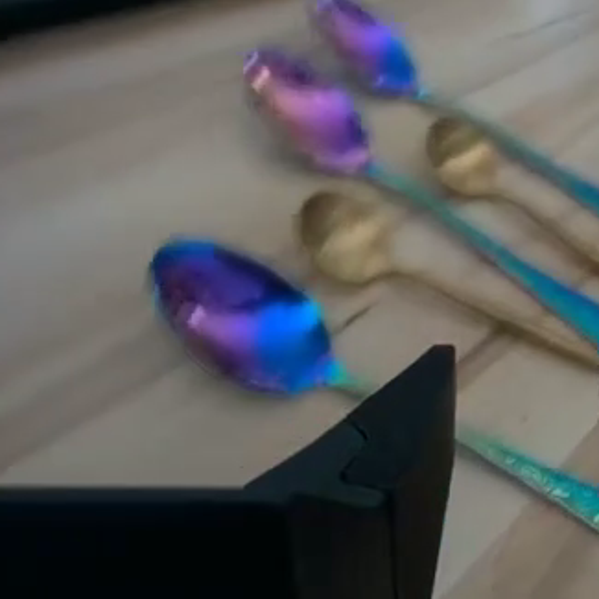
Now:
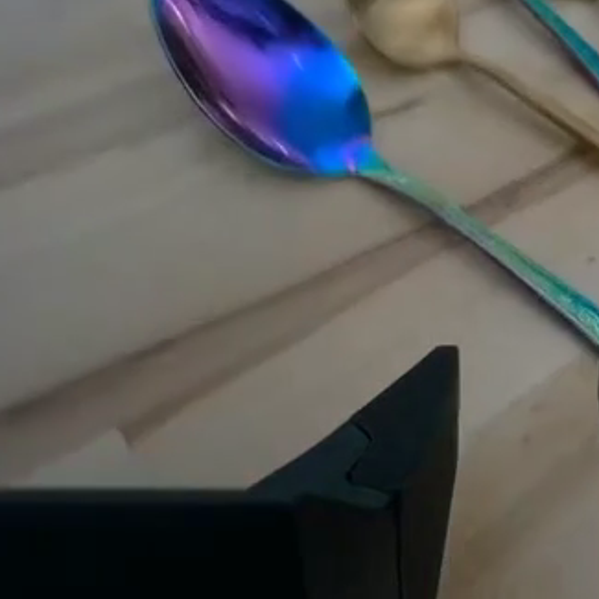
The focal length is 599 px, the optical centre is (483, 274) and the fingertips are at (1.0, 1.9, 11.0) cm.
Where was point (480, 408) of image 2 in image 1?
[455, 564]
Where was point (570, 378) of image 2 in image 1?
[523, 526]
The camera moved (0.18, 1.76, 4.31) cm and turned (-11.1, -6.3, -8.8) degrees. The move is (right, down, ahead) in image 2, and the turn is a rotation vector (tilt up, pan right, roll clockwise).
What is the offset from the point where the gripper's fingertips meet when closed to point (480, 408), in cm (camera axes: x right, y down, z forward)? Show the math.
Same point in image 1: (455, 564)
Lens distortion: small, but the parallax is too slight for a reliable depth
Depth ≈ 14.5 cm
Right of the camera = (x − centre x) × depth ÷ focal length = (480 − 483) × 14.5 ÷ 599 = -0.1 cm
Down from the camera = (y − centre y) × depth ÷ focal length = (408 − 274) × 14.5 ÷ 599 = 3.2 cm
Offset = (right, down, depth) − fingertips = (-0.1, 3.2, 14.5) − (1.0, 1.9, 11.0) = (-1.1, 1.3, 3.5) cm
Between the fingers? no
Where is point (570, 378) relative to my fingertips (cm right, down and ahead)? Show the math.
Same point in image 1: (523, 526)
Lens distortion: small
Without the rotation = (523, 526) rotated by (11.1, 6.3, 8.8) degrees = (557, 408)
Disparity in y = 408 − 378 = 30 px
Pixels from centre = 408 − 274 = 134 px
Depth = (focal length × move down − pixels from centre × move ahead) ÷ disparity = (599 × 1.76 − 134 × 4.31) ÷ 30 = (1054.24 − 577.54) ÷ 30 = 476.7 ÷ 30 = 15.9 cm
Right of the camera = (x − centre x) × depth ÷ focal length = (570 − 483) × 15.9 ÷ 599 = 2.3 cm
Down from the camera = (y − centre y) × depth ÷ focal length = (378 − 274) × 15.9 ÷ 599 = 2.8 cm
Offset = (right, down, depth) − fingertips = (2.3, 2.8, 15.9) − (1.0, 1.9, 11.0) = (1.3, 0.9, 4.9) cm
Between the fingers? no
